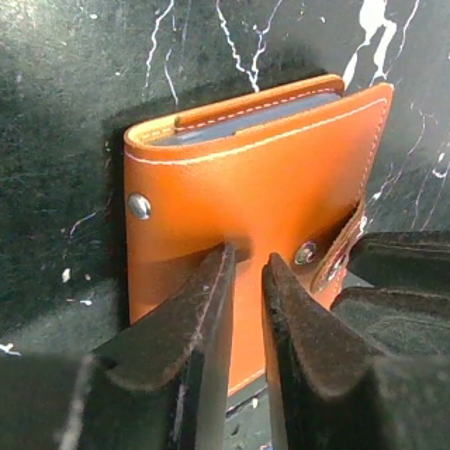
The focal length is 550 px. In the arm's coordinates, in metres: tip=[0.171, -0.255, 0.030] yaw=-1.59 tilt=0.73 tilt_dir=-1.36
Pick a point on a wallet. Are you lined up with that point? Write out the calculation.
Wallet: at (249, 180)
Where the gripper would land if it went straight down: (240, 257)
Offset right in the image ≈ 0.003 m
Offset up in the image ≈ 0.026 m
Image right, in the arm's axes = (cos(yaw), sin(yaw)) = (cos(-1.59), sin(-1.59)) = (-0.019, -1.000)
Image up, in the arm's axes = (-sin(yaw), cos(yaw)) = (1.000, -0.019)
Move = offset right × image right + offset up × image up = 0.003 × (-0.019, -1.000) + 0.026 × (1.000, -0.019) = (0.026, -0.003) m
New position = tip + move = (0.171, -0.255) + (0.026, -0.003) = (0.197, -0.258) m
Distance to move = √(0.026² + (-0.003)²) = 0.026 m
Lined up (within 0.02 m)? 0.026 ≥ 0.02, so no
